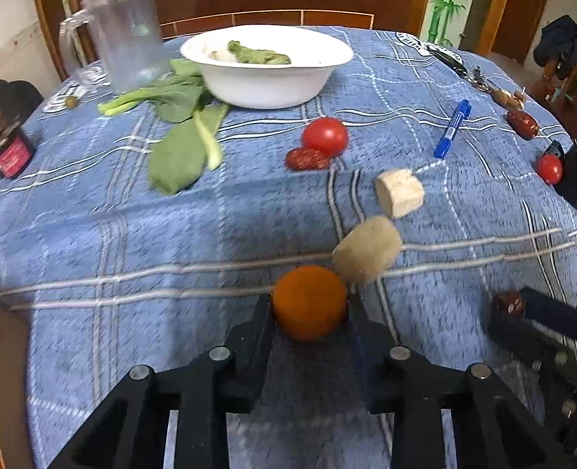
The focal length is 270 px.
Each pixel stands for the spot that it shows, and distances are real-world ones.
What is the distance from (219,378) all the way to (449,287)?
13.2 cm

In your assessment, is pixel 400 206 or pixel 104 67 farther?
pixel 104 67

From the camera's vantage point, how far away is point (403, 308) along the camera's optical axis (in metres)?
0.133

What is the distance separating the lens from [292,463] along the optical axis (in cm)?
9.3

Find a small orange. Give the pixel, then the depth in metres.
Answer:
(309, 301), 0.106 metres

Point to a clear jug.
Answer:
(125,33)

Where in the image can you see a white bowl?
(265, 64)

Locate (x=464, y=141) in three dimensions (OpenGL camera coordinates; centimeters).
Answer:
(16.4, 8.8, -20.5)

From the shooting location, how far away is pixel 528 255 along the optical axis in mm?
141

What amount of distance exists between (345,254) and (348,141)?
0.353ft

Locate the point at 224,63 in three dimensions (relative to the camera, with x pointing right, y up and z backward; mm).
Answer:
(-47, 119, -160)

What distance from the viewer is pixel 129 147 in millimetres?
202

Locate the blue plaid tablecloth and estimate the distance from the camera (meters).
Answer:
[89, 241], 0.157 meters

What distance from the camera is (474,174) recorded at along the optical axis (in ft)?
0.577

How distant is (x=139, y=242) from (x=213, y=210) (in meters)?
0.053

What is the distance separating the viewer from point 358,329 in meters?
0.090

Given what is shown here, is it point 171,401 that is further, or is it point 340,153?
point 340,153

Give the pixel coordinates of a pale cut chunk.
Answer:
[366,249]

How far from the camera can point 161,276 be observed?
14.4 cm

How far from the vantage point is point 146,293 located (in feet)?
0.455

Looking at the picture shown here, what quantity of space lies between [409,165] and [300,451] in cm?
19.3

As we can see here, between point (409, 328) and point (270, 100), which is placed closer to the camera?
point (409, 328)

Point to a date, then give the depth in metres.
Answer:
(306,159), 0.173 metres
